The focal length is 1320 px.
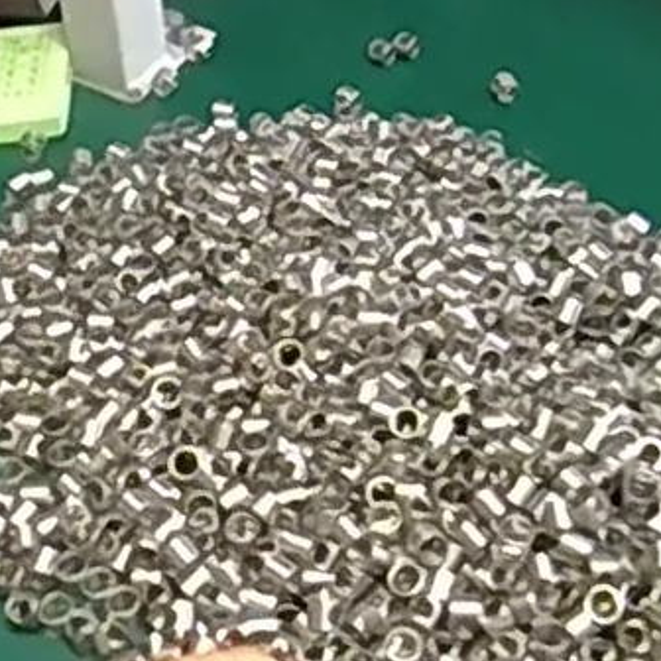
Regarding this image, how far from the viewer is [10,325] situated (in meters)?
0.455

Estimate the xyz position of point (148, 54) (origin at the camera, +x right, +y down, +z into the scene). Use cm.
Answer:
(-7.8, -11.8, 56.4)

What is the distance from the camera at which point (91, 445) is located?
1.385 ft

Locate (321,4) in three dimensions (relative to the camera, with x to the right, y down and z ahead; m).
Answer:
(-0.004, -0.155, 0.619)

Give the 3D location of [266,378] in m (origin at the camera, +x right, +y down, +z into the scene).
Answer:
(-0.020, 0.015, 0.427)

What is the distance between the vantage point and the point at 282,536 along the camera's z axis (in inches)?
15.35

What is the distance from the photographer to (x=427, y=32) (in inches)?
23.81

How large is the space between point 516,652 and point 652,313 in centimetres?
14.1

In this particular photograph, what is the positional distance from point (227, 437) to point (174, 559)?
0.047 metres

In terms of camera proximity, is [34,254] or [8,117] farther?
[8,117]

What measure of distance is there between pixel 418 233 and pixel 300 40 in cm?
15.9

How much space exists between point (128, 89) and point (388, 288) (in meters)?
0.180

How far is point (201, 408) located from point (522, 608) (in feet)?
0.408

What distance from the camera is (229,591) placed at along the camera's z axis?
1.249ft

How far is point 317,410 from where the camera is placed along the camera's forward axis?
0.412m

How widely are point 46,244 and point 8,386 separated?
0.067 metres

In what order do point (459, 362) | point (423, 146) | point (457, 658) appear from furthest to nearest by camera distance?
point (423, 146), point (459, 362), point (457, 658)

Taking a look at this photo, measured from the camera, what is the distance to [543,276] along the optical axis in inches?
18.04

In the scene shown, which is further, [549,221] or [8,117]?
[8,117]

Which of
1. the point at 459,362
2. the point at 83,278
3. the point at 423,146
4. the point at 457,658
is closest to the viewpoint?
the point at 457,658

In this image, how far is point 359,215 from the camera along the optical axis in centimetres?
48.2

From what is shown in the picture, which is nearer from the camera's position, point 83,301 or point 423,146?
point 83,301

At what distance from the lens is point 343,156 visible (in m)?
0.509
